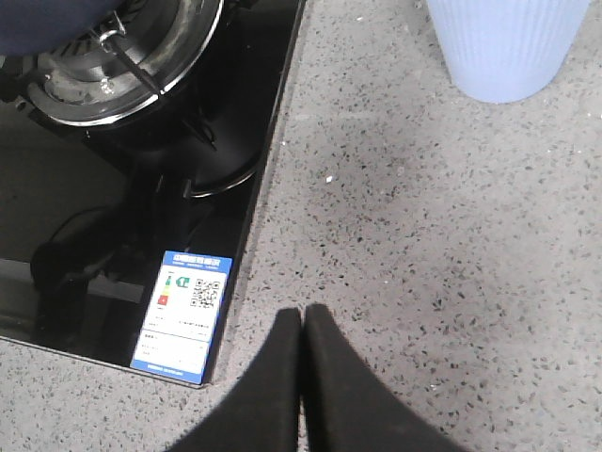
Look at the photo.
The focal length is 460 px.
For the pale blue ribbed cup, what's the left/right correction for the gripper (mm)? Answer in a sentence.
The left/right gap between the gripper fingers and the pale blue ribbed cup measures 87 mm to the right.
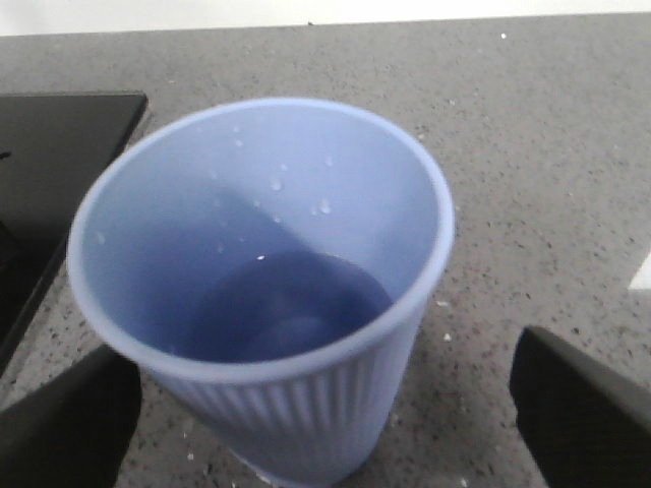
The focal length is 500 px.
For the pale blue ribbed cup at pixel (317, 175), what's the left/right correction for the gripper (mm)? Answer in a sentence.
The left/right gap between the gripper fingers and the pale blue ribbed cup measures 3 mm to the left.
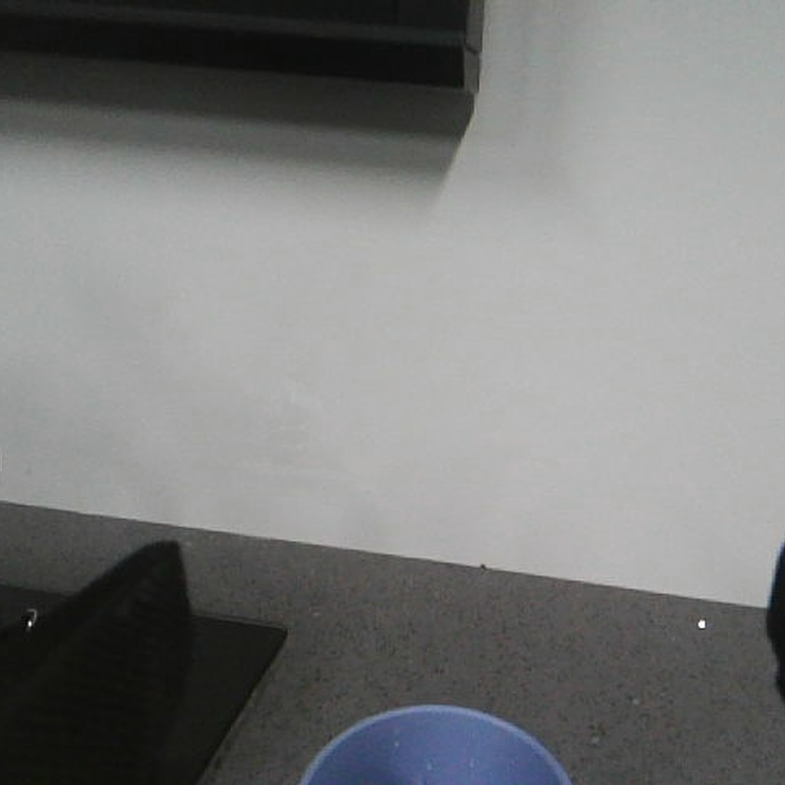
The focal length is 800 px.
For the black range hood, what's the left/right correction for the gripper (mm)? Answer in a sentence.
The left/right gap between the gripper fingers and the black range hood measures 30 mm to the left.
